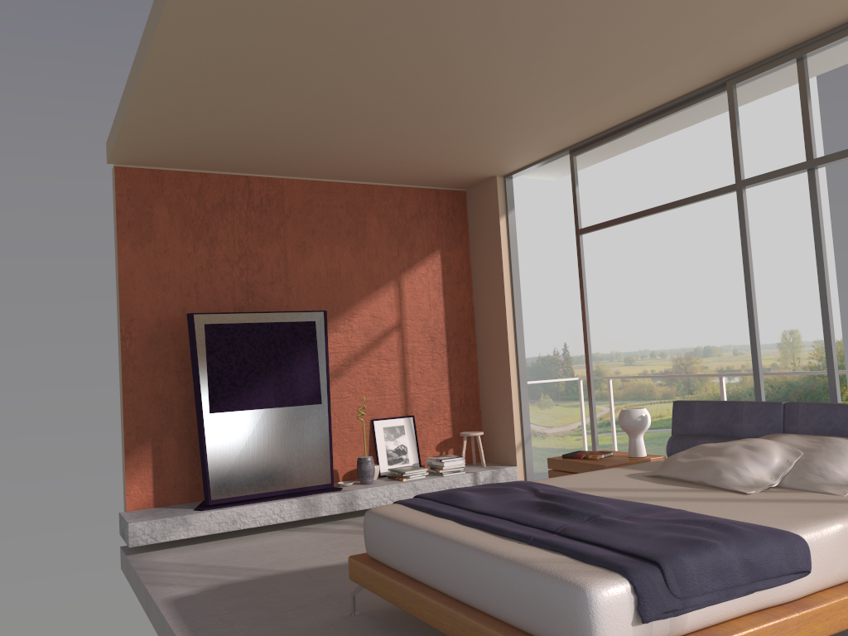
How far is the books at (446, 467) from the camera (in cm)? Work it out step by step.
Endpoints: (428, 468), (465, 466)
Real size: about 35.6 cm
Size in the image = sqrt((465 - 428)^2 + (468 - 466)^2) = 37 px
Focal length: about 730 px
Distance from the camera = focal length * real size / size in the image = 730 * 35.6 / 37 = 702.4 cm
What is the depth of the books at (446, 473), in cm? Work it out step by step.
Endpoints: (427, 473), (465, 472)
Real size: about 36.3 cm
Size in the image = sqrt((465 - 427)^2 + (473 - 472)^2) = 38 px
Distance from the camera = focal length * real size / size in the image = 730 * 36.3 / 38 = 697.3 cm
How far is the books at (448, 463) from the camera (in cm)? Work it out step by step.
Endpoints: (426, 464), (464, 461)
Real size: about 36.7 cm
Size in the image = sqrt((464 - 426)^2 + (464 - 461)^2) = 38 px
Distance from the camera = focal length * real size / size in the image = 730 * 36.7 / 38 = 705.0 cm
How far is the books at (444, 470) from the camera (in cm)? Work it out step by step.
Endpoints: (428, 471), (464, 470)
Real size: about 34.2 cm
Size in the image = sqrt((464 - 428)^2 + (471 - 470)^2) = 36 px
Distance from the camera = focal length * real size / size in the image = 730 * 34.2 / 36 = 693.5 cm
